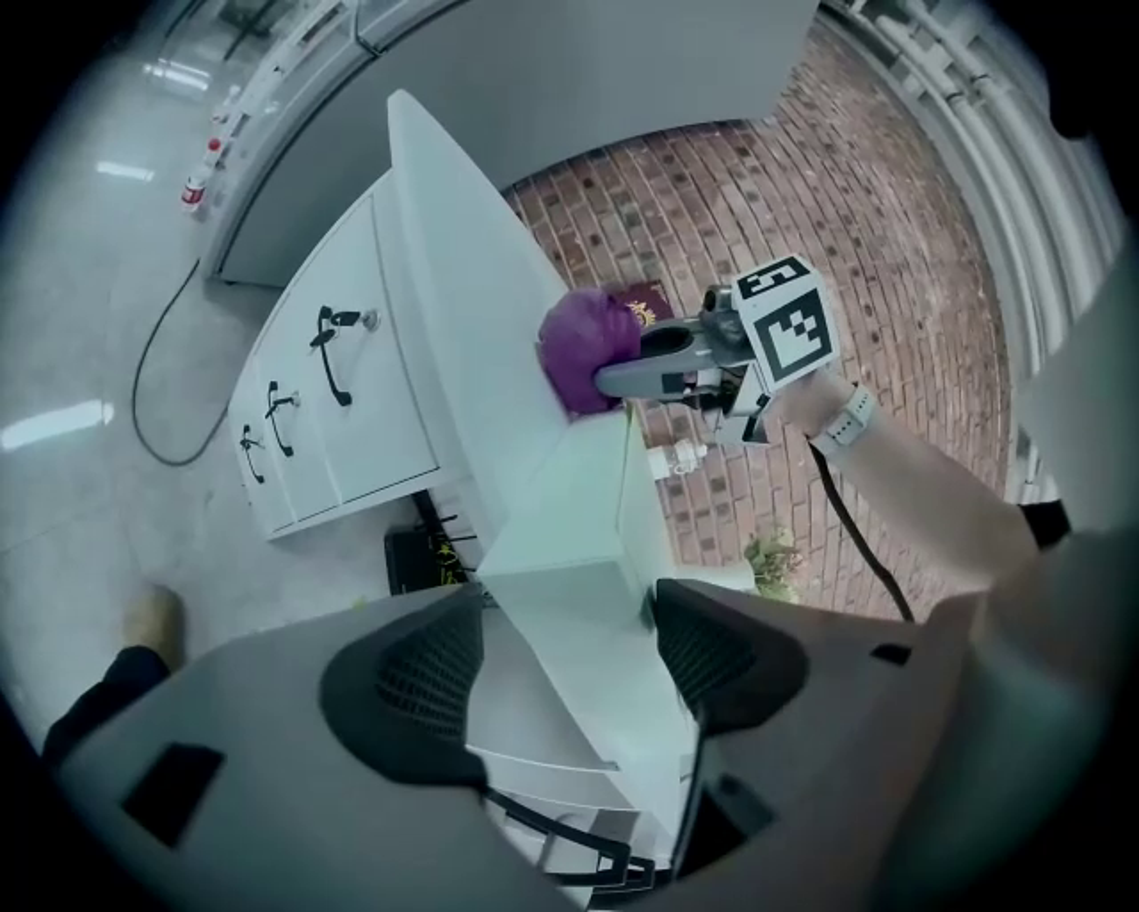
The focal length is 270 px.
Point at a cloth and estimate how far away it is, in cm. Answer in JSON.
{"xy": [582, 344], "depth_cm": 21.4}
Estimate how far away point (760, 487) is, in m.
0.659
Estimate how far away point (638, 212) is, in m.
0.565
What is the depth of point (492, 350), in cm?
17.2
